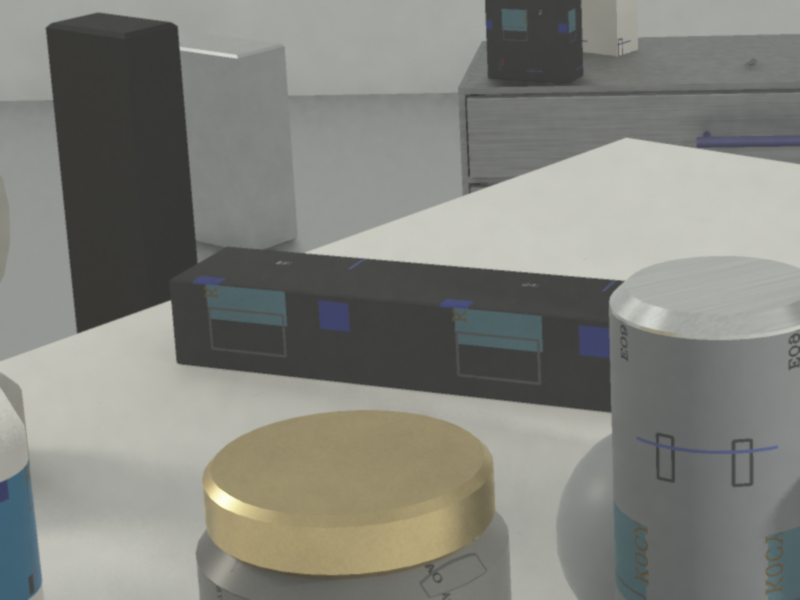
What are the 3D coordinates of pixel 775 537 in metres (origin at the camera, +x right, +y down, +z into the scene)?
(0.089, 0.056, 0.519)

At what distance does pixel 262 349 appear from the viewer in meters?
0.87

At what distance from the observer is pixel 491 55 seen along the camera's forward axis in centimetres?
226.9

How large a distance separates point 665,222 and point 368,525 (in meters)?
0.60

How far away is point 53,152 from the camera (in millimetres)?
4064

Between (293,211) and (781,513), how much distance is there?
2.92 meters

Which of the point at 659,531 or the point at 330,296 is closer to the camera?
the point at 659,531

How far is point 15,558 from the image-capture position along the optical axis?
25.46 inches

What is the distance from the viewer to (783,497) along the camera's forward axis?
0.52 metres

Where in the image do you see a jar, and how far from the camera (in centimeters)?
(353, 512), 47.0 centimeters

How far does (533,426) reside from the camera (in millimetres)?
807

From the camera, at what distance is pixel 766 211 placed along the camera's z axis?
1058 mm

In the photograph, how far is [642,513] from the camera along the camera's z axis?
527mm

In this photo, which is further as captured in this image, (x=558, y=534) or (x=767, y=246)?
(x=767, y=246)

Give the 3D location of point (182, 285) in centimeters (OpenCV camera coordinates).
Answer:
(-8.7, -0.6, 87.8)

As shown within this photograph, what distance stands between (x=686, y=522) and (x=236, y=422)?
1.094 feet

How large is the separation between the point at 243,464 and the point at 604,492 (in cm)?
14.6
